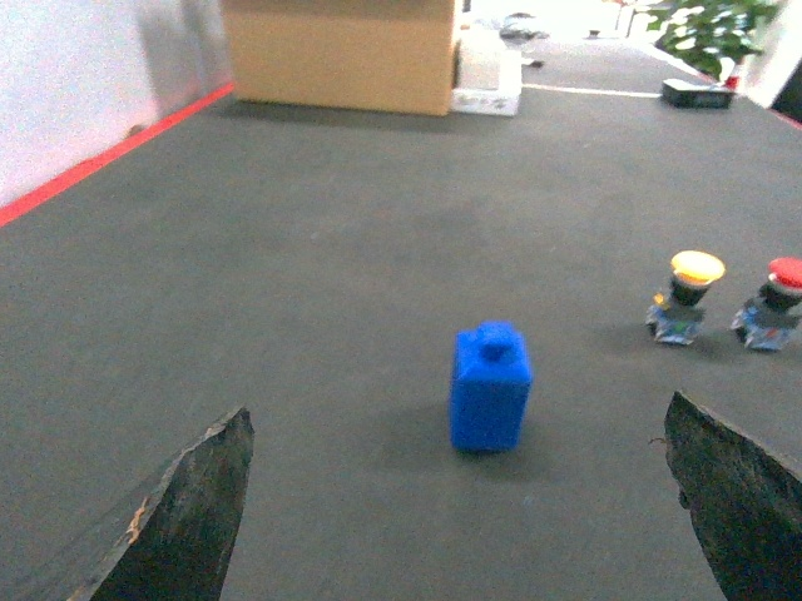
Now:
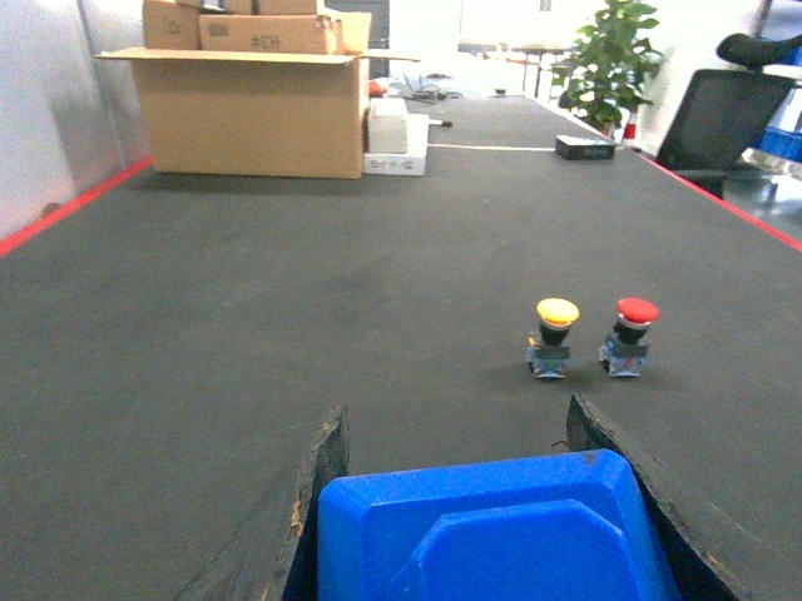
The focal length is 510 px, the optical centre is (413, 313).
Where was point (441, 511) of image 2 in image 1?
moved
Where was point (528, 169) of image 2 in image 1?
[630, 115]
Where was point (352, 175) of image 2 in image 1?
[439, 112]
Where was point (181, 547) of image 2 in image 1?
[276, 485]
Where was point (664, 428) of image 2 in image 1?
out of view
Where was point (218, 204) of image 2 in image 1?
[301, 135]
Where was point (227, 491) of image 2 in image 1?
[322, 431]
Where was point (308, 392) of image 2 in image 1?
[405, 334]
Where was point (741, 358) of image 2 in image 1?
out of view
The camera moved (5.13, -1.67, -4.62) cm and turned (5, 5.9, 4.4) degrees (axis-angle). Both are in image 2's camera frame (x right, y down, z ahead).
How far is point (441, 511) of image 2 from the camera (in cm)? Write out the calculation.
In image 1: it moved, so can't triangulate
Estimated depth ≈ 6.5 cm
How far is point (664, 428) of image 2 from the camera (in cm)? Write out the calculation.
In image 1: out of view, so can't triangulate
Estimated depth ≈ 46.6 cm
